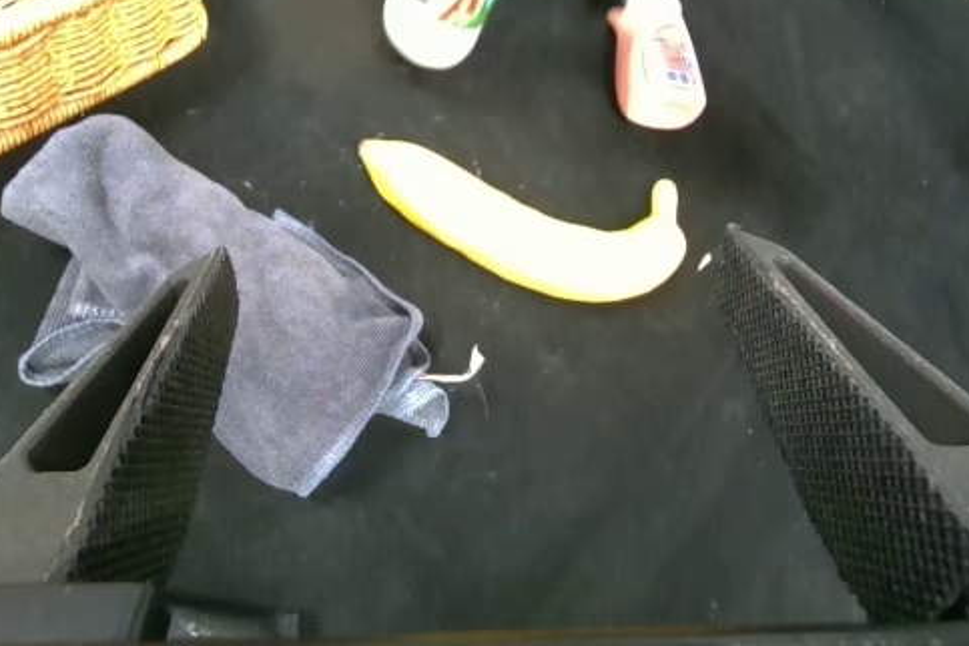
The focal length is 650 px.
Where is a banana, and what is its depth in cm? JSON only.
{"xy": [580, 263], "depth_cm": 31.7}
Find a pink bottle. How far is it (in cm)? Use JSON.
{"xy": [657, 77], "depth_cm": 38.9}
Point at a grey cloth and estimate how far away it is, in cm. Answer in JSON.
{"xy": [330, 358], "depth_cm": 23.9}
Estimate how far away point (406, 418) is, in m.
0.265
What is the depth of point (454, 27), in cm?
32.2
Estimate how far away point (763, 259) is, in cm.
10.6
